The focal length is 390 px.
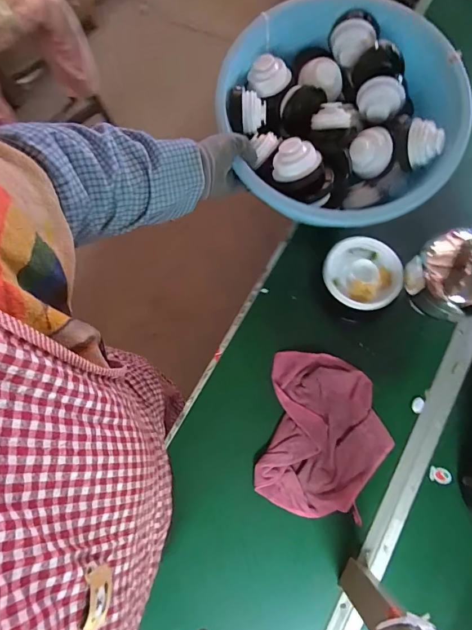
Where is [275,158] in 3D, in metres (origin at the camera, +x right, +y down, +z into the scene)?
(0.059, -0.232, 0.578)

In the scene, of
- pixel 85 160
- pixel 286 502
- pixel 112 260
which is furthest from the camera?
pixel 112 260

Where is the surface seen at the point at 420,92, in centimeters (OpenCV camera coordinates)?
(29.7, -35.8, 63.0)

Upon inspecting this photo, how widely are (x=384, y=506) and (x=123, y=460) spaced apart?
1.530 ft

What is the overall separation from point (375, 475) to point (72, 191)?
0.58 meters

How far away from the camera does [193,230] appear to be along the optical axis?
160.1 cm

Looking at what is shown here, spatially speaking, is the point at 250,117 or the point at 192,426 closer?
the point at 250,117

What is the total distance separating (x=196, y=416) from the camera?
0.70m

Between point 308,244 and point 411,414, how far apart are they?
33.7 cm

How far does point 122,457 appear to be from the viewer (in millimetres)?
292

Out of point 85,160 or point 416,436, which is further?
point 416,436

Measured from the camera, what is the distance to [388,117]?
62.3 centimetres

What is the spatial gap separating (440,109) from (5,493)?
0.72m

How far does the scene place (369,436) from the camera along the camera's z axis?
60.1 centimetres

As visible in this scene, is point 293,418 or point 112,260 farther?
point 112,260

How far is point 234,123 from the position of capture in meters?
0.62

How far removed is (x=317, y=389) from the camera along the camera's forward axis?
62.9cm

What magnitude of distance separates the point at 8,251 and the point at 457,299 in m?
0.55

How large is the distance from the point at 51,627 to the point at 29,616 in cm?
2.2

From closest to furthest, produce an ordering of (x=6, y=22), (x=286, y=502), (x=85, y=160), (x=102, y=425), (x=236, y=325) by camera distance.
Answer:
1. (x=102, y=425)
2. (x=85, y=160)
3. (x=286, y=502)
4. (x=236, y=325)
5. (x=6, y=22)

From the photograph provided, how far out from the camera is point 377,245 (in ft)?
2.22

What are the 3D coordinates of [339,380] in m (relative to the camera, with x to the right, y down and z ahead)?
(0.168, 0.106, 0.630)

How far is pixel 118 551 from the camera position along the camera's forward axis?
28.2 centimetres
